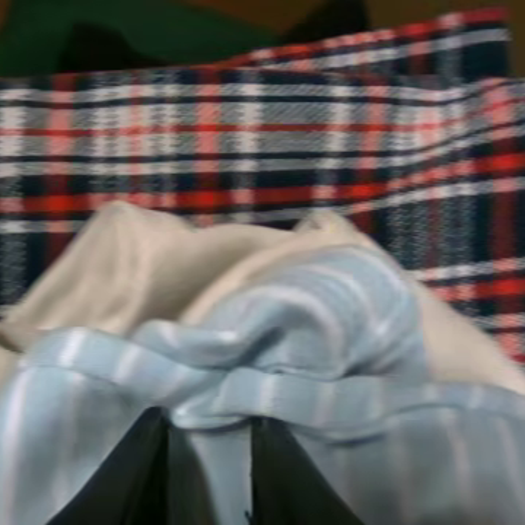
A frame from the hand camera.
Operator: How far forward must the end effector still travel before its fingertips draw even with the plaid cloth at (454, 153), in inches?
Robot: 3
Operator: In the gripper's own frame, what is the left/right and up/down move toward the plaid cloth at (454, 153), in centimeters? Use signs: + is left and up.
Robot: -7, 4
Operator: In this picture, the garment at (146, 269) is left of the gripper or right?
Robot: left
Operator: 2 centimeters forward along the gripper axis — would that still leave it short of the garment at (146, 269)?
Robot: Yes.
